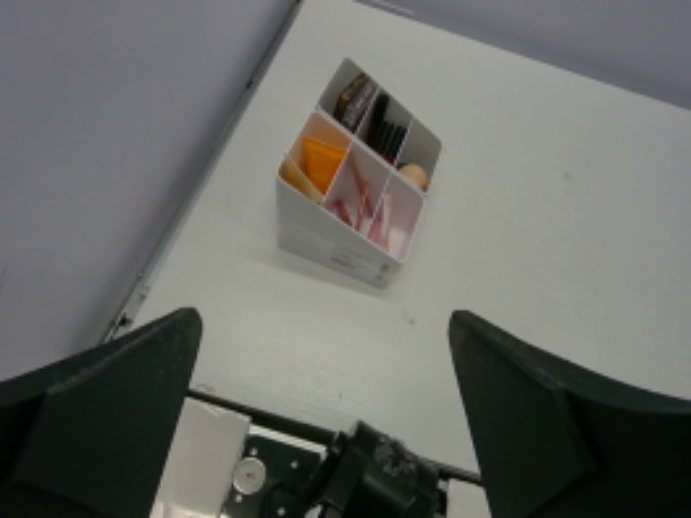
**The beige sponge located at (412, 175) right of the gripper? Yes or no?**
Yes.

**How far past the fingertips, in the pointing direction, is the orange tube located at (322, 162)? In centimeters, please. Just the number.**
28.0

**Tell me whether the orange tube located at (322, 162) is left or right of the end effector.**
left

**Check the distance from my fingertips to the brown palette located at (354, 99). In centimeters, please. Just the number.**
34.9

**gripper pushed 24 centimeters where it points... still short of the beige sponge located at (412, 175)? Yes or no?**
Yes.

